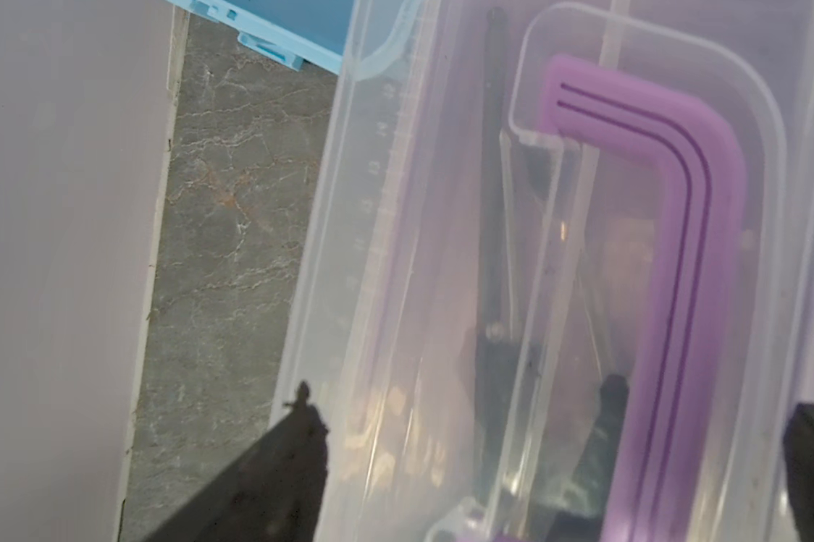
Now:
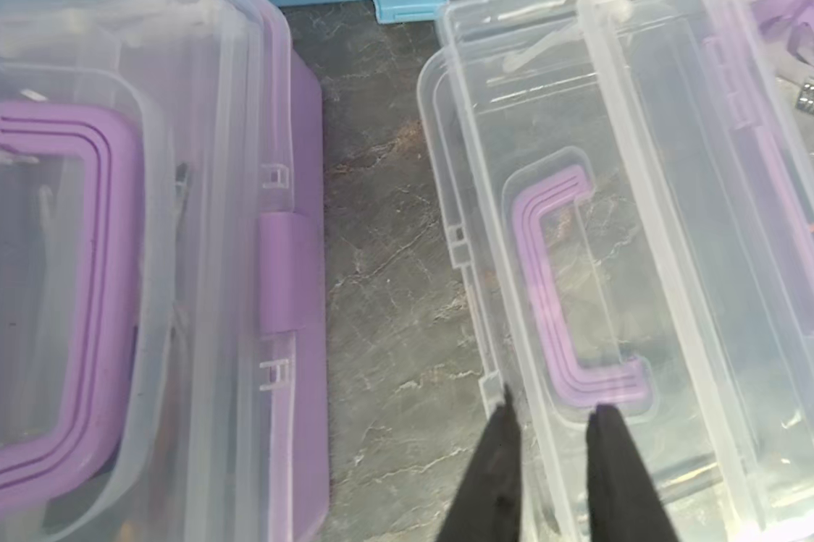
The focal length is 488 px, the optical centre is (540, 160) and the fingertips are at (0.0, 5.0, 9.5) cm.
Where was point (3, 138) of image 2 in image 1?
[563, 117]
